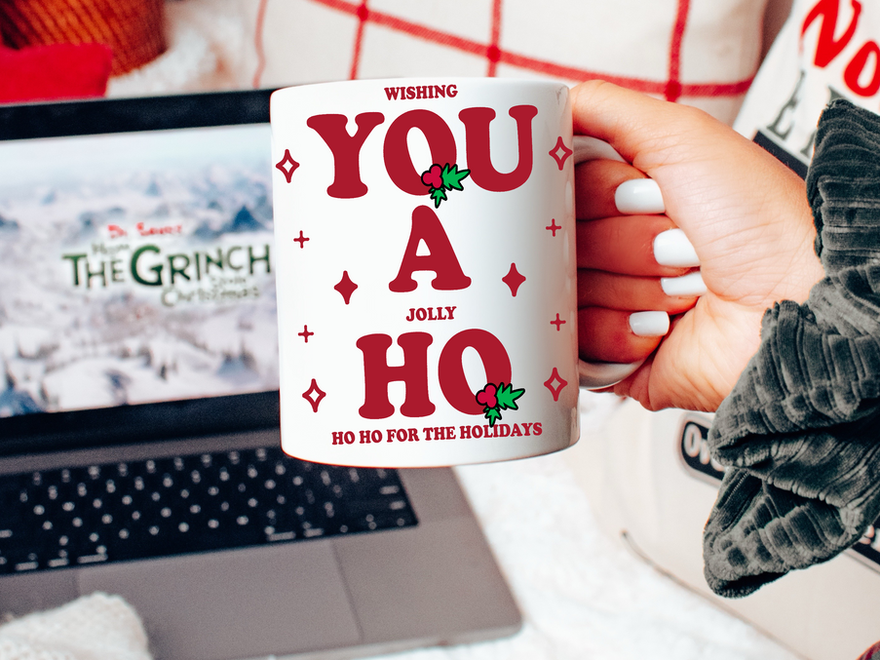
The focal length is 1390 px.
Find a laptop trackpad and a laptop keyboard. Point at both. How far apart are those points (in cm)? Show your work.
Laptop trackpad: pixel (234, 602), depth ≈ 76.9 cm
Laptop keyboard: pixel (174, 510), depth ≈ 84.6 cm
Offset in the image plane ≈ 5.8 cm
Depth offset = 84.6 - 76.9 = 7.7 cm
Distance = √(offset in the image plane² + depth offset²) = √(5.8² + 7.7²) = 9.6 cm
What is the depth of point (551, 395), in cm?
59.9
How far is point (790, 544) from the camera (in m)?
0.60
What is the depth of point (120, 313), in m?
0.91
